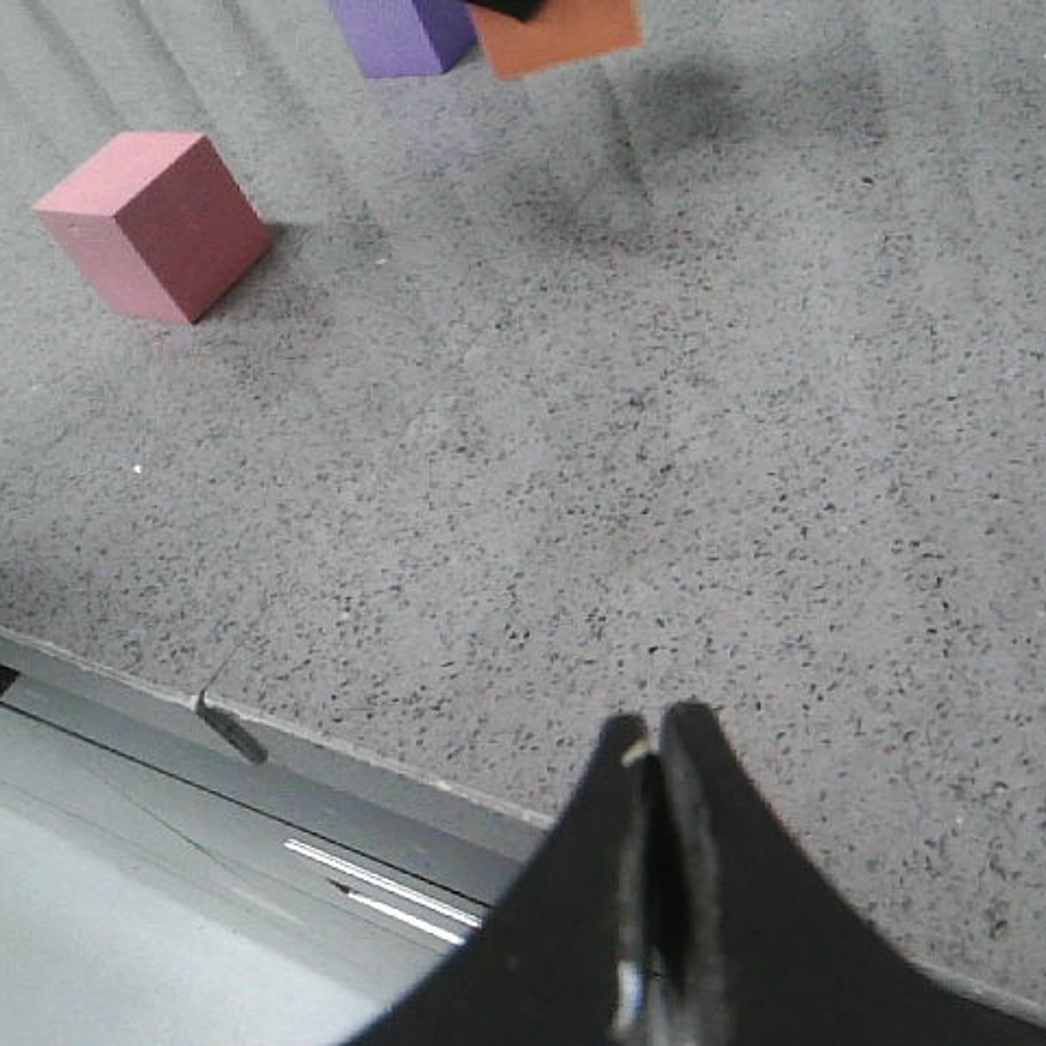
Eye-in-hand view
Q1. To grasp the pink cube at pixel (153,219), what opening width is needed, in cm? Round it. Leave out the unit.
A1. 8

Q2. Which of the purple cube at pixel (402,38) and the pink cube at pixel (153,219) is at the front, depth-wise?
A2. pink cube

